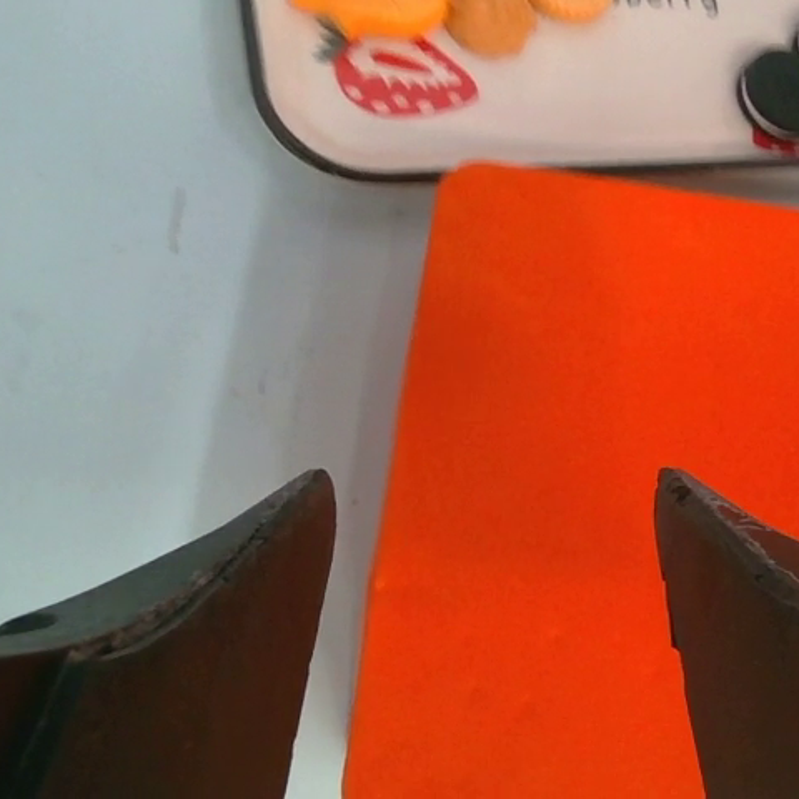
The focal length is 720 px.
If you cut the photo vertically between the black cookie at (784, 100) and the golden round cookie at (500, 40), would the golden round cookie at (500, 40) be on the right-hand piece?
No
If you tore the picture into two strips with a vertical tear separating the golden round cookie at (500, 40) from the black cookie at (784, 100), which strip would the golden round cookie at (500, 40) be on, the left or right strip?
Left
